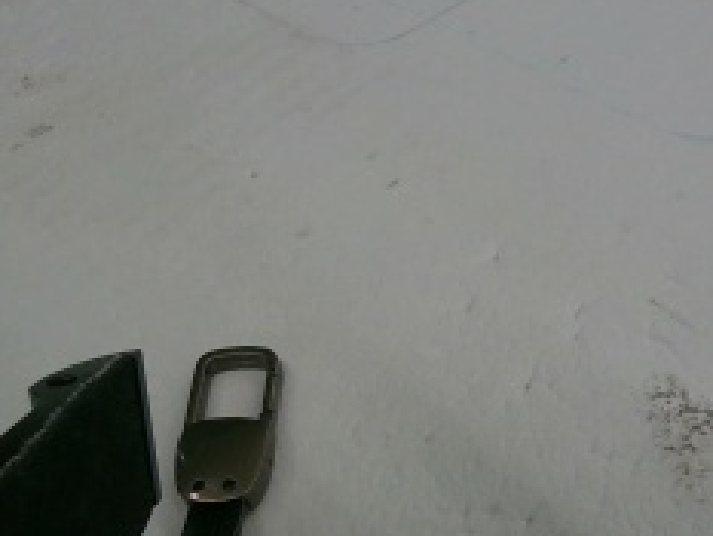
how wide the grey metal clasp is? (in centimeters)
2
